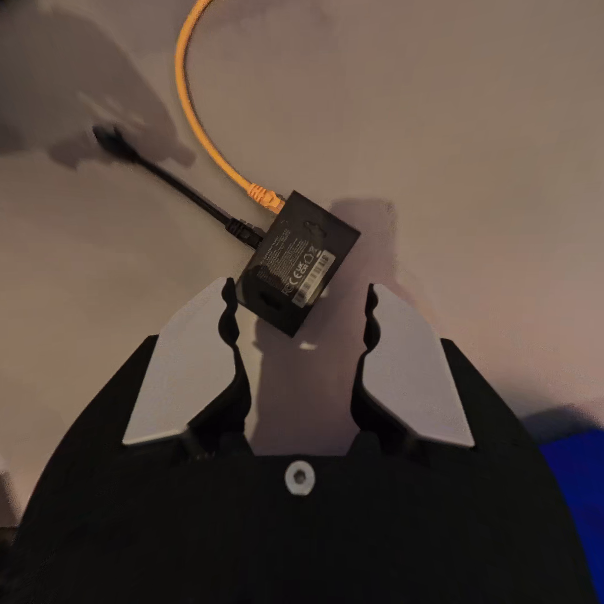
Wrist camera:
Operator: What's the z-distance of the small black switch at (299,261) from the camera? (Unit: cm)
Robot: 17cm or so.
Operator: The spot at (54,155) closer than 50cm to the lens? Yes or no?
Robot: Yes.
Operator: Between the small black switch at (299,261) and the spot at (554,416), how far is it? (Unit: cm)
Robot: roughly 21cm
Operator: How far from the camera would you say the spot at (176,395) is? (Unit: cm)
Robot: It's about 7cm away.
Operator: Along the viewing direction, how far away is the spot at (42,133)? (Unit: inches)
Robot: Somewhere near 8in.
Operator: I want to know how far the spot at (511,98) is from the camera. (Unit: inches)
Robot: Roughly 7in from the viewpoint.
